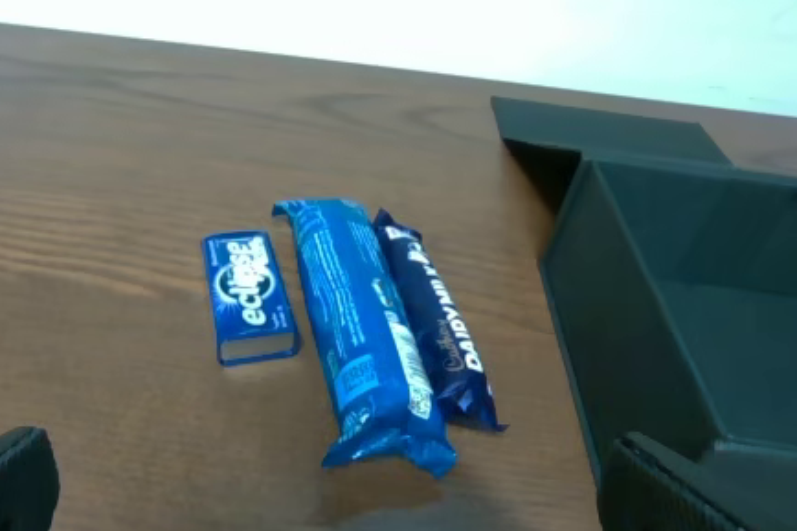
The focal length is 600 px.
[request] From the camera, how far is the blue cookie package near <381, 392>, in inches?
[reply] 9.5 inches
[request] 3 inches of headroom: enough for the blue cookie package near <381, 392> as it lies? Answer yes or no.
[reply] Yes
